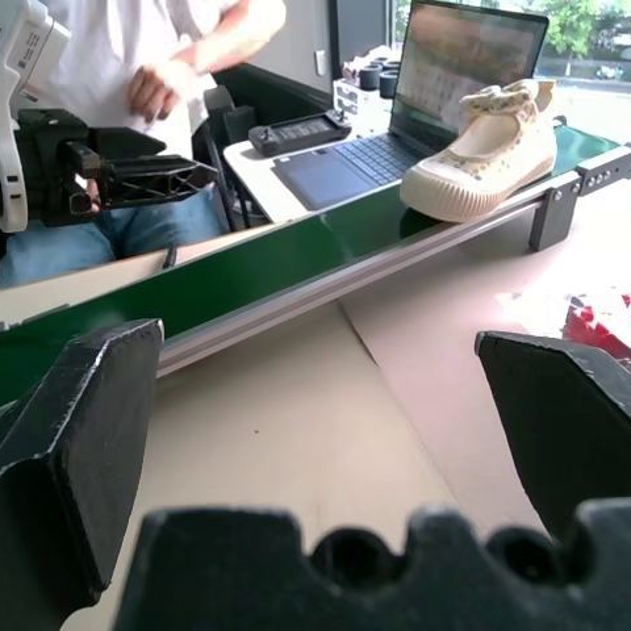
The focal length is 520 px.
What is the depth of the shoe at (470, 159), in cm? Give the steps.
True span ~ 14.2 cm
Endpoints: (408, 204), (552, 102)
Span in pixels = sqrt((552 - 408)**2 + (204 - 102)**2) = 176 px
Distance from the camera = focal length * true span / span in pixels = 520 * 14.2 / 176 = 42.0 cm
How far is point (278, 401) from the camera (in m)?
0.363
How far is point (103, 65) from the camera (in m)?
0.836
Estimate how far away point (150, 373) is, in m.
0.096
